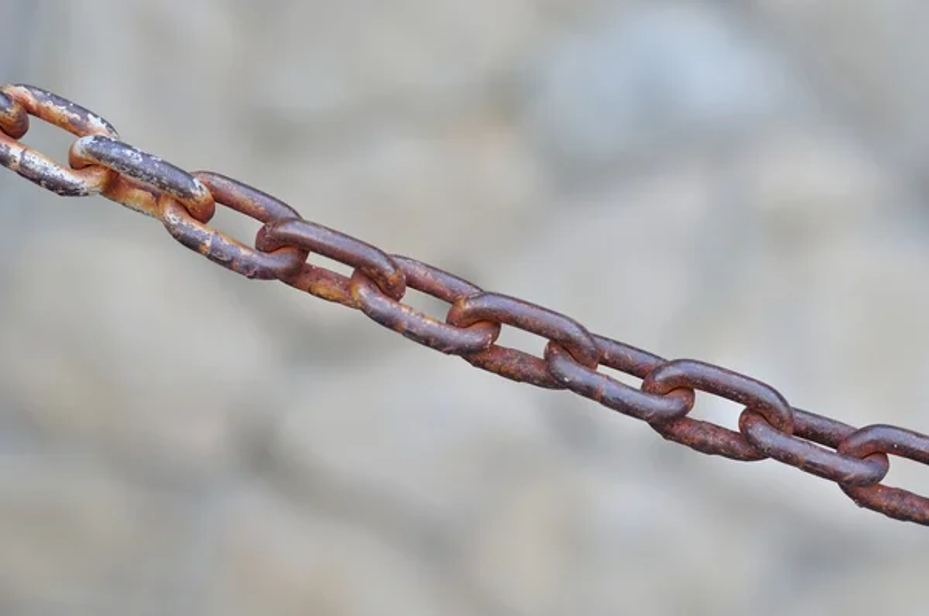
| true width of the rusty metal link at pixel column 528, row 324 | 0.020 m |
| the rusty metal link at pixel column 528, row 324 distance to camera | 0.352 m |
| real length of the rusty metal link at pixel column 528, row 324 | 0.041 m |
